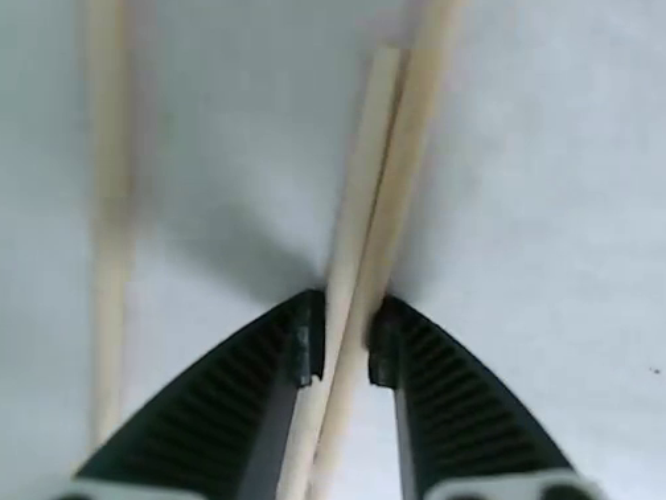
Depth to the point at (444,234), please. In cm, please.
Its depth is about 11.6cm.
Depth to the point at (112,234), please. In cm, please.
Its depth is about 12.4cm.
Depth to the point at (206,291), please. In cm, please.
Its depth is about 13.0cm.
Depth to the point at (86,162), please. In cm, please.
Its depth is about 11.5cm.
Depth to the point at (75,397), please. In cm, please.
Its depth is about 15.1cm.
